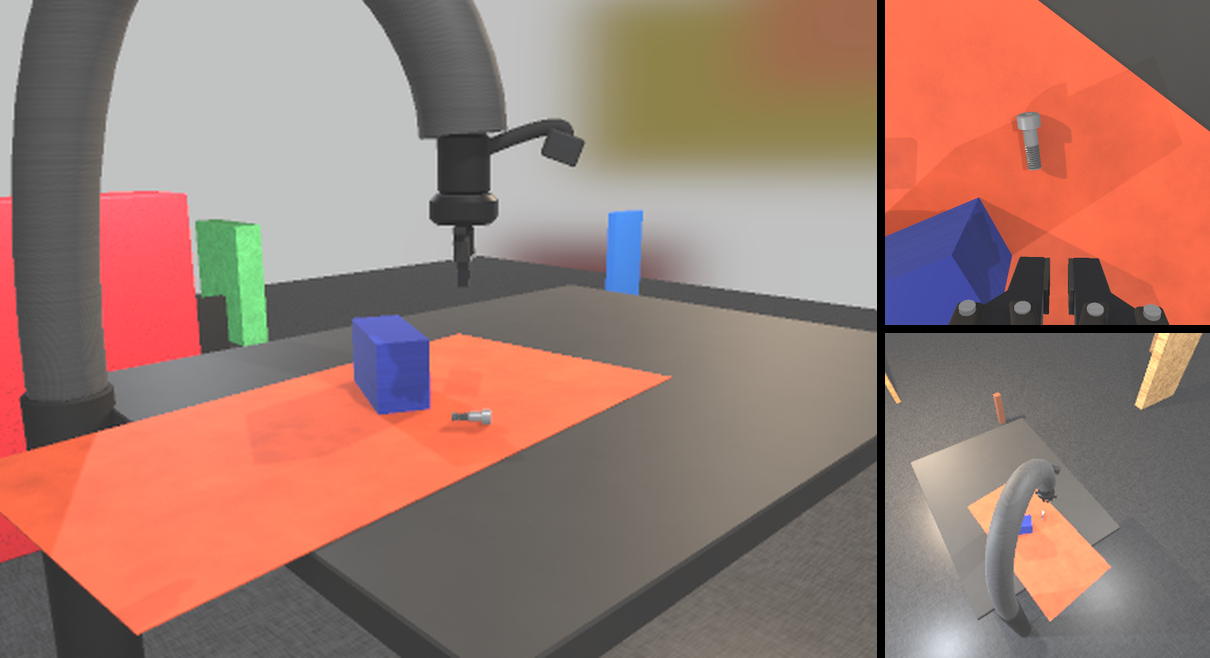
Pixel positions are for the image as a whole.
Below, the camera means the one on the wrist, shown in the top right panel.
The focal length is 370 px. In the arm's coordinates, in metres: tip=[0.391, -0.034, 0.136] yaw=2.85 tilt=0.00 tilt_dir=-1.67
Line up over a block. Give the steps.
Block: at (909, 280)
Where the gripper would land: (1059, 144)
Error right in the image ≈ -0.086 m
Error up in the image ≈ -0.060 m
Image right, in the arm's axes = (cos(yaw), sin(yaw)) = (cos(2.85), sin(2.85)) = (-0.958, 0.287)
Image up, in the arm's axes = (-sin(yaw), cos(yaw)) = (-0.287, -0.958)
Move = error right · image right + error up · image up = -0.086 · (-0.958, 0.287) + (-0.060) · (-0.287, -0.958) = (0.100, 0.033) m
Goal = tip + move = (0.391, -0.034) + (0.100, 0.033) = (0.491, -0.001) m
Length of the move = √(0.100² + 0.033²) = 0.105 m
Lined up before moving (within 0.02 m)? 0.105 ≥ 0.02, so no
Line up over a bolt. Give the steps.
Bolt: at (1031, 137)
Where the gripper would land: (1059, 144)
Error right in the image ≈ -0.019 m
Error up in the image ≈ 0.008 m
Image right, in the arm's axes = (cos(yaw), sin(yaw)) = (cos(2.85), sin(2.85)) = (-0.958, 0.287)
Image up, in the arm's axes = (-sin(yaw), cos(yaw)) = (-0.287, -0.958)
Move = error right · image right + error up · image up = -0.019 · (-0.958, 0.287) + 0.008 · (-0.287, -0.958) = (0.016, -0.013) m
Goal = tip + move = (0.391, -0.034) + (0.016, -0.013) = (0.407, -0.047) m
Length of the move = √(0.016² + (-0.013)²) = 0.021 m
Lined up before moving (within 0.02 m)? 0.021 ≥ 0.02, so no
